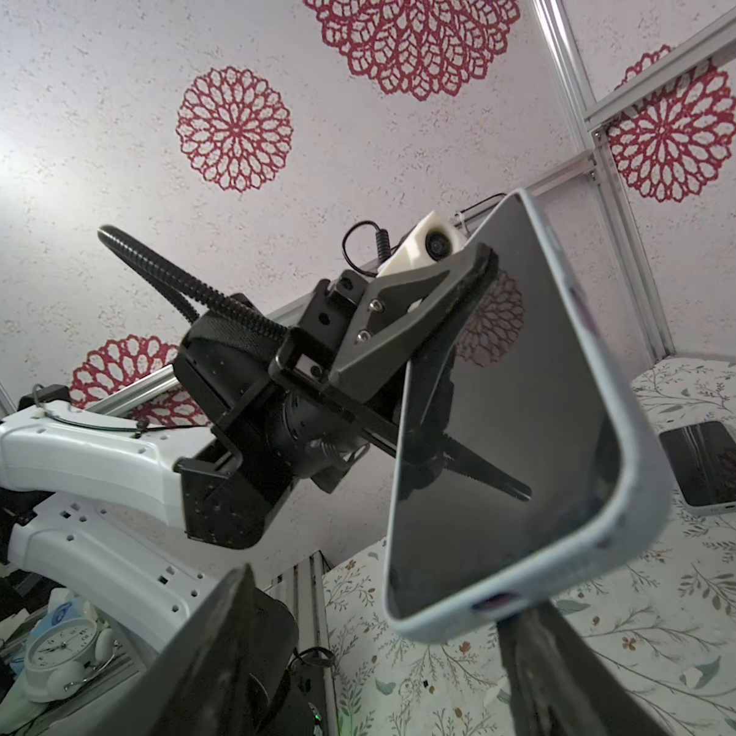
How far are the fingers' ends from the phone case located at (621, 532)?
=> 2.2 inches
